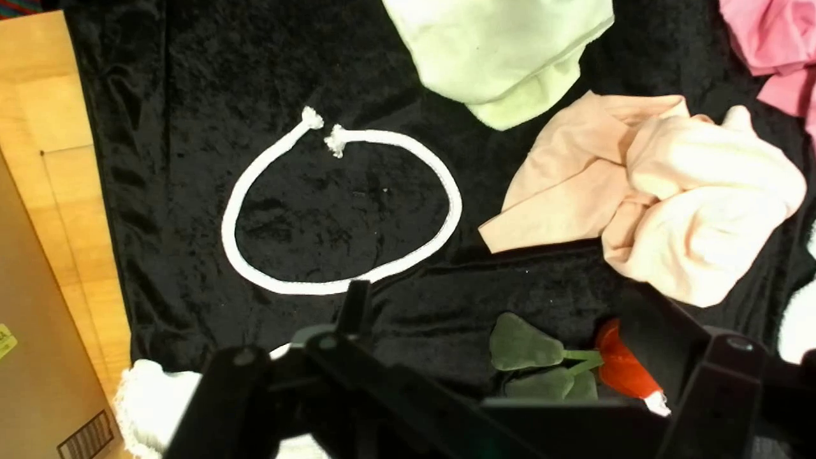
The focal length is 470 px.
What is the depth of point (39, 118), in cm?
51.4
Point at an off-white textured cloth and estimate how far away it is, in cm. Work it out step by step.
Location: (658, 180)
Endpoints: (625, 274), (672, 96)
Span in pixels = √((672 - 625)² + (274 - 96)²) = 184 px
Physical span ≈ 19.4 cm
Depth = focal length · physical span / span in pixels = 470 · 19.4 / 184 = 49.6 cm
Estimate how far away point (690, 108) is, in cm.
50.5
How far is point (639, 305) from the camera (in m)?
0.148
